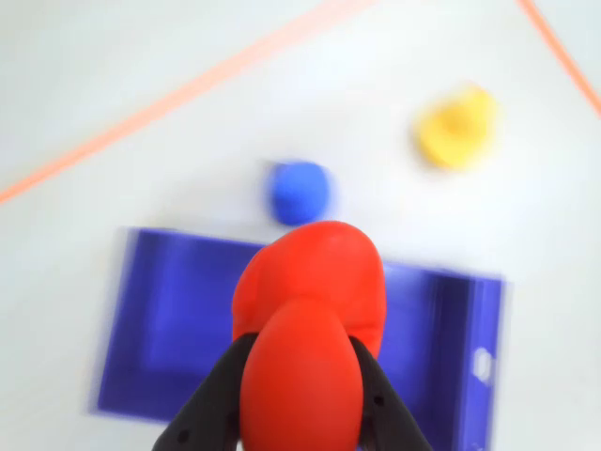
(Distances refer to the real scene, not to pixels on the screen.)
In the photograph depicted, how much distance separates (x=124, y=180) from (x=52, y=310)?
0.122 meters

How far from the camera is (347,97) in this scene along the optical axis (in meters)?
0.294

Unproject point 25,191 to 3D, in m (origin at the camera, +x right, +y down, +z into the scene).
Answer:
(-0.222, -0.050, 0.292)

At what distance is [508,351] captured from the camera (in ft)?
0.773

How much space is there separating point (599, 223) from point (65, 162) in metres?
0.453

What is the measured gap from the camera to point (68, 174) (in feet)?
0.964

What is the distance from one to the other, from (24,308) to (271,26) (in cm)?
33.6

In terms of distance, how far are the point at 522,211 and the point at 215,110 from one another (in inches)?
10.73

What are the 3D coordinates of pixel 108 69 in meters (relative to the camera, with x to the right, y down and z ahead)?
(-0.162, -0.173, 0.319)

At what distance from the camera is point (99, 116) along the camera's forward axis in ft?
1.006

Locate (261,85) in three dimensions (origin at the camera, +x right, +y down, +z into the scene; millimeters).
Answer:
(-12, -150, 303)

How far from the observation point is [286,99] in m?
0.298

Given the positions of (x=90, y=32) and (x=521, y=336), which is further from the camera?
(x=90, y=32)

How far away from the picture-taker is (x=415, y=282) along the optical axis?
252 millimetres

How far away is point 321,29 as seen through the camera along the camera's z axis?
1.029 ft

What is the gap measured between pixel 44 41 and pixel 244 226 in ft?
0.978

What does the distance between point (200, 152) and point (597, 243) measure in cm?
33.1

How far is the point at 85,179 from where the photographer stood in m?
0.291

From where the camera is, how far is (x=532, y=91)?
11.21 inches
